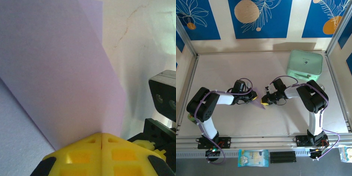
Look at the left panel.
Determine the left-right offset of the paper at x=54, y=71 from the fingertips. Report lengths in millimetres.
24 millimetres left.
